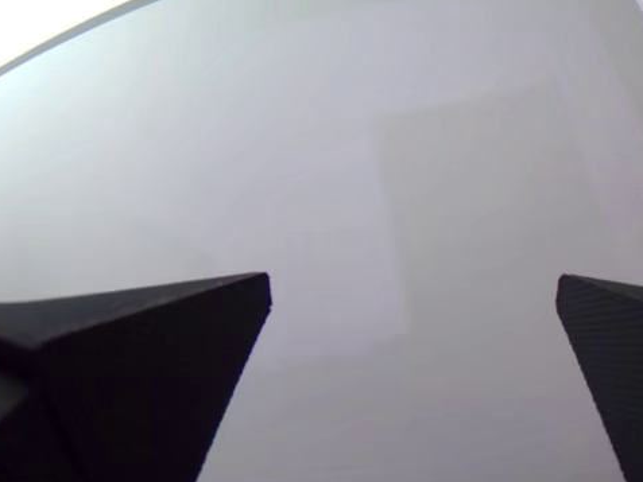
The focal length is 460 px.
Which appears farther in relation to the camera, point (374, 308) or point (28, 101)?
point (28, 101)

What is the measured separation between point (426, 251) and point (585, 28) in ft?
1.648

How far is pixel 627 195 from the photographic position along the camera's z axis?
0.595 m

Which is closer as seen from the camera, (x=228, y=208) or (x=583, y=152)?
(x=583, y=152)

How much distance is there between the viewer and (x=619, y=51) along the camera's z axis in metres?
0.642

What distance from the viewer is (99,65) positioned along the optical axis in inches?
36.54

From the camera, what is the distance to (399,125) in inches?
27.98

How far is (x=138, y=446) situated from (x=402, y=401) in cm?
60.8

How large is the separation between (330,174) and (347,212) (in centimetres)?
6.8

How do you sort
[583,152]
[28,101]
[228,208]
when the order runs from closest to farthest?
[583,152] → [228,208] → [28,101]

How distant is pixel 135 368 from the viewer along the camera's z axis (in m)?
0.067

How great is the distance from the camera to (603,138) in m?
0.622

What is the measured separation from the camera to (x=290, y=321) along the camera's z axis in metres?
0.688

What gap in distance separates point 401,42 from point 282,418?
64.9 centimetres

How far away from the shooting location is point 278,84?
0.784 m

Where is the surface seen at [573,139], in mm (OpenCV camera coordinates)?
(391, -153, 634)

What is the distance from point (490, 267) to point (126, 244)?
0.615m

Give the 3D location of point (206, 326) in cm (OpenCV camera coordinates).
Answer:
(-2.2, 1.7, 8.6)

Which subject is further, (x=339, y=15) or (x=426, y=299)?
(x=339, y=15)

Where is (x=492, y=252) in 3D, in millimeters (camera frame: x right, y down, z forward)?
(243, 20, 634)

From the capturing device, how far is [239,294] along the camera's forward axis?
0.317ft

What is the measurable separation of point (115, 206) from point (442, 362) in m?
0.631

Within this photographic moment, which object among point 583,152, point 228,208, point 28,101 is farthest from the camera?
point 28,101
